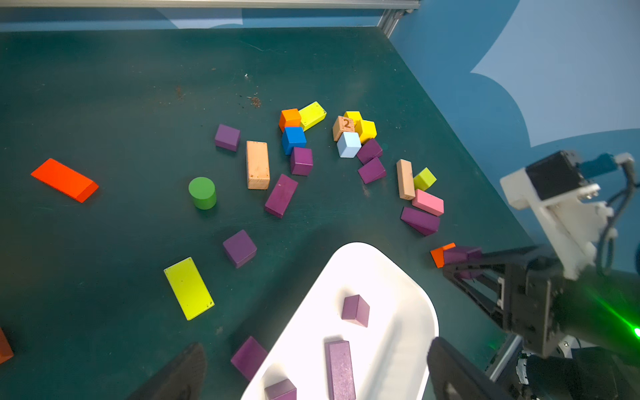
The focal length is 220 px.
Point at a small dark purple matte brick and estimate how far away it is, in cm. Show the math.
Pixel: (356, 309)
Edges: (343, 308), (369, 312)
Apparent span = √((369 − 343)² + (312 − 308)²) = 26 px
Real span ≈ 3.6 cm
Depth = focal length × real span / apparent span = 220 × 3.6 / 26 = 30.5 cm
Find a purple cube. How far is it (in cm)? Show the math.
Pixel: (241, 249)
Edges: (231, 236), (248, 261)
Apparent span = √((248 − 231)² + (261 − 236)²) = 30 px
Real span ≈ 3.4 cm
Depth = focal length × real span / apparent span = 220 × 3.4 / 30 = 24.9 cm
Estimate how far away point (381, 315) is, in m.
0.328
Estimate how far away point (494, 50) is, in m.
0.470
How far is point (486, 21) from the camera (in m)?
0.467
